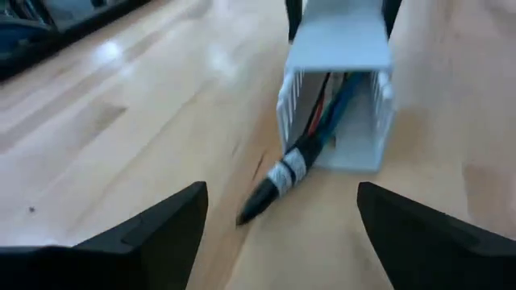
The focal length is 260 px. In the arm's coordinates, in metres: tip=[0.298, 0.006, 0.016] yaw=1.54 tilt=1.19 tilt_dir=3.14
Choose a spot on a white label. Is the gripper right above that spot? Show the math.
White label: at (284, 172)
Spot straight below the gripper: (286, 248)
Gap right in the picture: about 0.001 m
Gap up in the picture: about 0.031 m
Picture right, in the arm's axes = (cos(yaw), sin(yaw)) = (cos(1.54), sin(1.54)) = (0.031, 1.000)
Picture up, in the arm's axes = (-sin(yaw), cos(yaw)) = (-1.000, 0.031)
Move = gap right * picture right + gap up * picture up = 0.001 * (0.031, 1.000) + 0.031 * (-1.000, 0.031) = (-0.031, 0.002) m
Goal = tip + move = (0.298, 0.006) + (-0.031, 0.002) = (0.267, 0.008) m
Length of the move = sqrt((-0.031)^2 + 0.002^2) = 0.031 m
Lined up (within 0.02 m)? 0.031 >= 0.02, so no
